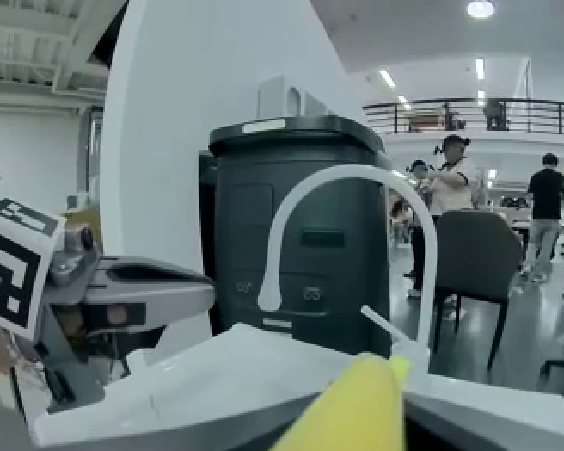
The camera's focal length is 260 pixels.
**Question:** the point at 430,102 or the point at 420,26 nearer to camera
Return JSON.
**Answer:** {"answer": "point at 420,26"}

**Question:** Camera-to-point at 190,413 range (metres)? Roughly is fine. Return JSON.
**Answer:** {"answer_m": 0.4}

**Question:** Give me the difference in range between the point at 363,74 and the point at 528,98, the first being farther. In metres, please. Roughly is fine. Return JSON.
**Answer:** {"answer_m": 2.2}

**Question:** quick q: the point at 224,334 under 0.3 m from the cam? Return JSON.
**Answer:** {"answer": false}

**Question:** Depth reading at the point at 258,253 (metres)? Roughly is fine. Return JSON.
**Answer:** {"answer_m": 0.8}

